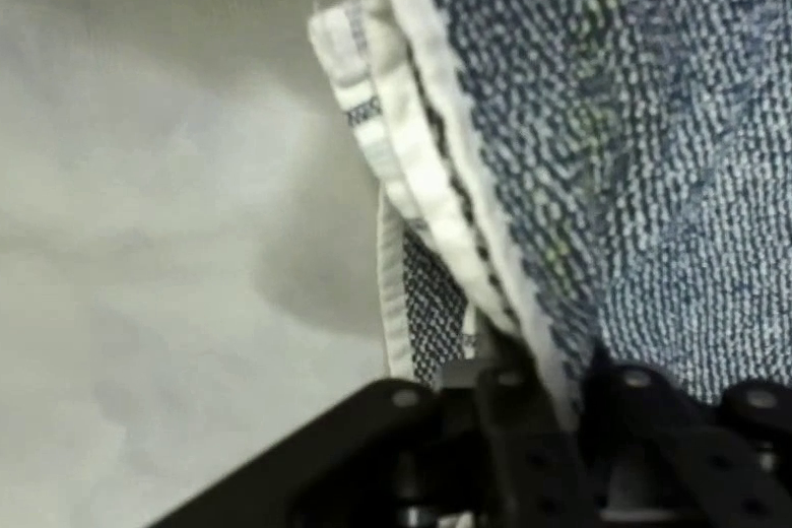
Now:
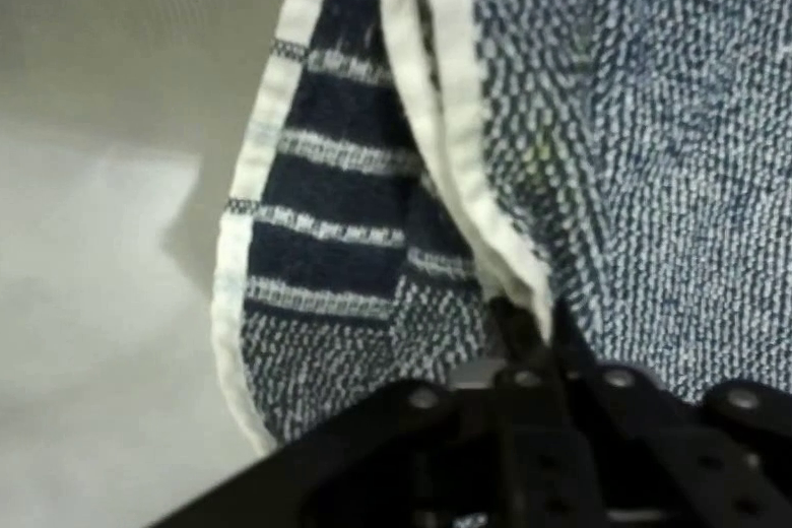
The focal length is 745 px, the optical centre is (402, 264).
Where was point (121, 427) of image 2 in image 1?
[221, 353]
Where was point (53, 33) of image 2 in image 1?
[133, 14]
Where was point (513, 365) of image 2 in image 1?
on the gripper
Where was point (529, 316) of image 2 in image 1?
moved
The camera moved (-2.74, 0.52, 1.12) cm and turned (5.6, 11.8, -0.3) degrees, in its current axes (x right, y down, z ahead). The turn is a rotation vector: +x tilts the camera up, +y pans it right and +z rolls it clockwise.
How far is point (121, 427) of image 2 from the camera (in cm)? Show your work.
Same point in image 1: (221, 353)
Lens distortion: small
With the camera's turn undone = (221, 353) rotated by (-5.6, -11.8, 0.3) degrees = (42, 437)
Shift in x = 42 - 121 = -79 px
Pixels from centre = 42 - 402 = -360 px
Depth = (focal length * move right - pixels from centre * move ahead) / shift = (745 * (-2.74) - (-360) * 1.12) / (-79) = (-2041.3 - (-403.2)) / (-79) = -1638.1 / (-79) = 20.7 cm
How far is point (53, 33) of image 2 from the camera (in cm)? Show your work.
Same point in image 1: (133, 14)
Lens distortion: small
With the camera's turn undone = (133, 14) rotated by (-5.6, -11.8, 0.3) degrees = (-45, 70)
Shift in x = -45 - 53 = -98 px
Pixels from centre = -45 - 402 = -447 px
Depth = (focal length * move right - pixels from centre * move ahead) / shift = (745 * (-2.74) - (-447) * 1.12) / (-98) = (-2041.3 - (-500.64)) / (-98) = -1540.66 / (-98) = 15.7 cm
